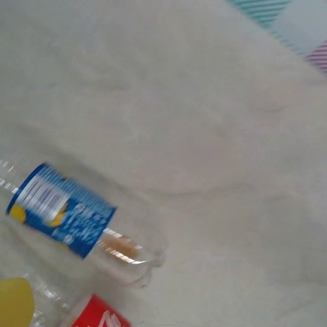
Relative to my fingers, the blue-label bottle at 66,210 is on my left.
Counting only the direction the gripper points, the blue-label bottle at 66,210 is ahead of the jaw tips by 14.3 centimetres.
